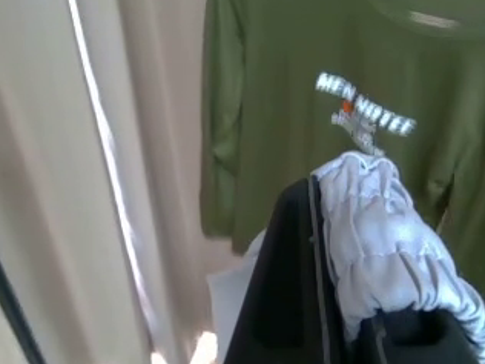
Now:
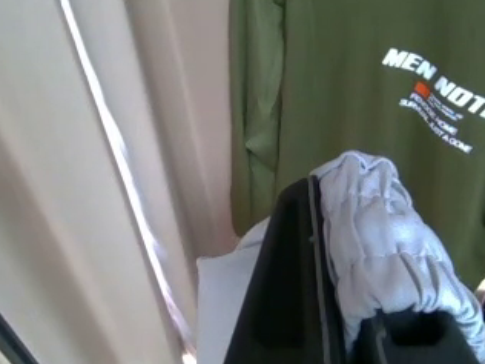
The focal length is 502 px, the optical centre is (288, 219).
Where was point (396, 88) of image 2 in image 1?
[327, 106]
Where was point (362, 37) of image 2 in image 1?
[300, 67]
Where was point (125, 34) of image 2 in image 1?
[121, 54]
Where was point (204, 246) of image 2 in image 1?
[176, 241]
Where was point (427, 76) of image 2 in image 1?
[350, 95]
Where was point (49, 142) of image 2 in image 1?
[52, 138]
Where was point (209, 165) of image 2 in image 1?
[183, 169]
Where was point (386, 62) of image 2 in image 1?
[319, 84]
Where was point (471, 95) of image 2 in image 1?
[381, 110]
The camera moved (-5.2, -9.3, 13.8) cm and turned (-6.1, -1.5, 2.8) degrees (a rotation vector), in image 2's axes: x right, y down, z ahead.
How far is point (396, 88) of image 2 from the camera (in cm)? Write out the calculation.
In image 1: (327, 106)
Lens distortion: small
Corrected for the turn = (327, 106) rotated by (6.1, 1.5, -2.8) degrees = (335, 46)
Disparity in x = 335 - 396 = -61 px
Pixels from centre = 335 - 288 = 47 px
Depth = (focal length * move right - pixels from centre * move ahead) / disparity = (502 * (-5.2) - 47 * 13.8) / (-61) = (-2610.4 - 648.6) / (-61) = -3259 / (-61) = 53.4 cm
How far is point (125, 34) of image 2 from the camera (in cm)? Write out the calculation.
In image 1: (121, 54)
Lens distortion: small
Corrected for the turn = (121, 54) rotated by (6.1, 1.5, -2.8) degrees = (120, 3)
Disparity in y = 3 - 34 = -31 px
Pixels from centre = 3 - 219 = -216 px
Depth = (focal length * move down - pixels from centre * move ahead) / disparity = (502 * (-9.3) - (-216) * 13.8) / (-31) = (-4668.6 - (-2980.8)) / (-31) = -1687.8 / (-31) = 54.4 cm
